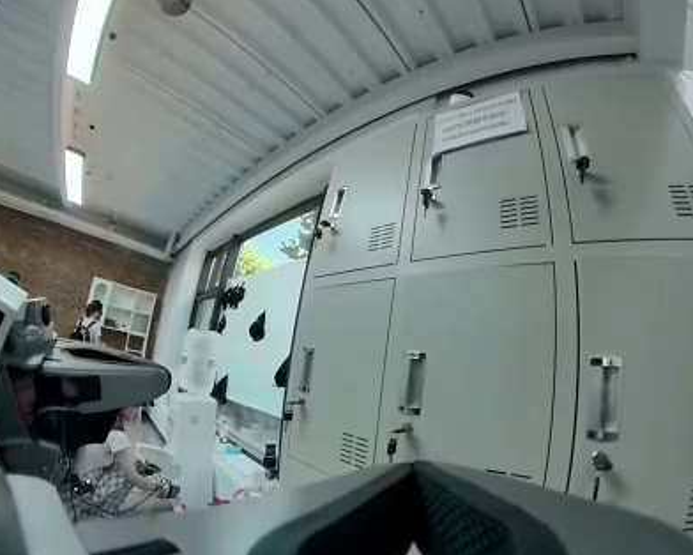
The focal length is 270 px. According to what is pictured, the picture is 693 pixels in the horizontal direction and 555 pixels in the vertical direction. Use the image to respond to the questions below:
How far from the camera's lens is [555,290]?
310 mm

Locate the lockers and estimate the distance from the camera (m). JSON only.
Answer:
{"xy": [555, 306], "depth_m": 0.301}

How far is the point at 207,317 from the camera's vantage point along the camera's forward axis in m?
3.360

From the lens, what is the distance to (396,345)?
1.519ft

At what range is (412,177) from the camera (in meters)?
0.598

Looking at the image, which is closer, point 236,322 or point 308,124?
point 308,124

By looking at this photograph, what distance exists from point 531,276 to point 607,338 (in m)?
0.144

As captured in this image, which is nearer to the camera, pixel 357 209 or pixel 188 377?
pixel 357 209

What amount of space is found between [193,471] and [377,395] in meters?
1.900

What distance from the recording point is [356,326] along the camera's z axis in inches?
21.66

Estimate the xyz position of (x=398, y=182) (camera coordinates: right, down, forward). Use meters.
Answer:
(0.116, -0.226, 0.625)

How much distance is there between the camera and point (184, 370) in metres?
1.757

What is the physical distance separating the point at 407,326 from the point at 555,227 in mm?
303

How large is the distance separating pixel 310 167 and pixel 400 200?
167.4cm

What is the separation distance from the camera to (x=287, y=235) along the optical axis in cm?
263.3

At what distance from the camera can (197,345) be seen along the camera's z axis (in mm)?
1850

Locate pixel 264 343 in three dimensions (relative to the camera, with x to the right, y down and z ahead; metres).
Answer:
(-0.707, 0.538, 2.240)

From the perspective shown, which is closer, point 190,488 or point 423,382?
point 423,382
